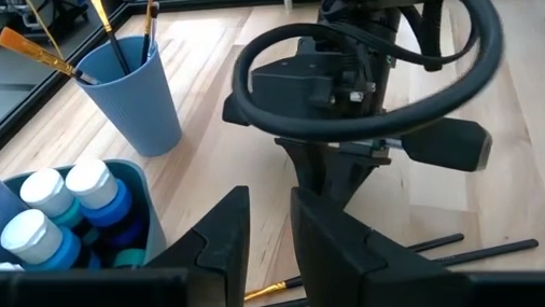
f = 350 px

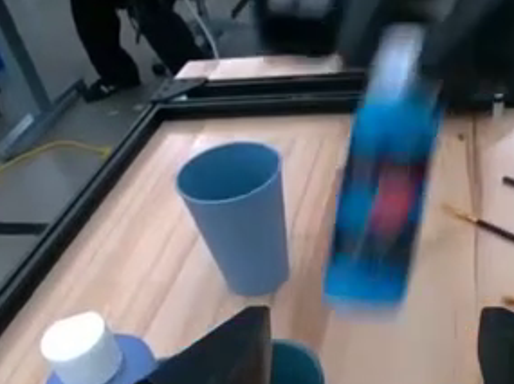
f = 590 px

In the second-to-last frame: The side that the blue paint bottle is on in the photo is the left.
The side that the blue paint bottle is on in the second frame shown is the right.
